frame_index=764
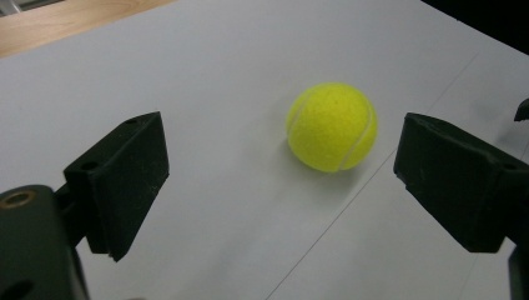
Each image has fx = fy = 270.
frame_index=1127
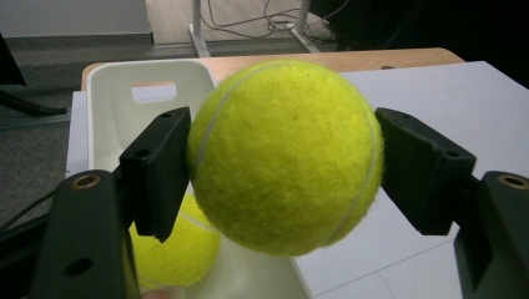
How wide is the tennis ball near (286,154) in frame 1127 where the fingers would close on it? 62 millimeters.
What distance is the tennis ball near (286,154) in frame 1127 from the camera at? 71 millimeters.
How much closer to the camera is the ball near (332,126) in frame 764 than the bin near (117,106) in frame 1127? 80 millimeters.
